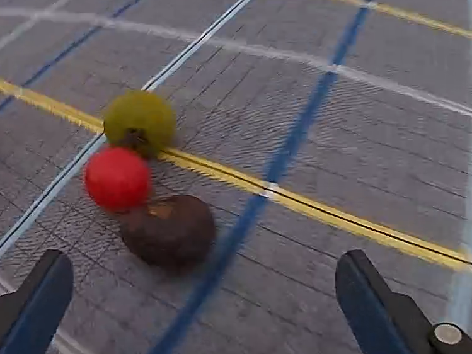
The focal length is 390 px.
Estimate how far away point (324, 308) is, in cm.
13.7
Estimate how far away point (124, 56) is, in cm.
28.4
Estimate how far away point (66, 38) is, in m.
0.323
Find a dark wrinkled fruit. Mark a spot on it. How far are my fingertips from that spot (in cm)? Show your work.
Where the fingertips would meet: at (206, 256), depth ≈ 12.9 cm
Dark wrinkled fruit: at (172, 232), depth ≈ 14.2 cm
Ahead = object depth − fingertip depth = 14.2 − 12.9 = 1.3 cm
Right of the fingertips ≈ -1.2 cm
Down from the fingertips ≈ -0.5 cm
Distance = √(ahead² + right² + down²) = √(1.3² + (-1.2)² + (-0.5)²) = 1.8 cm
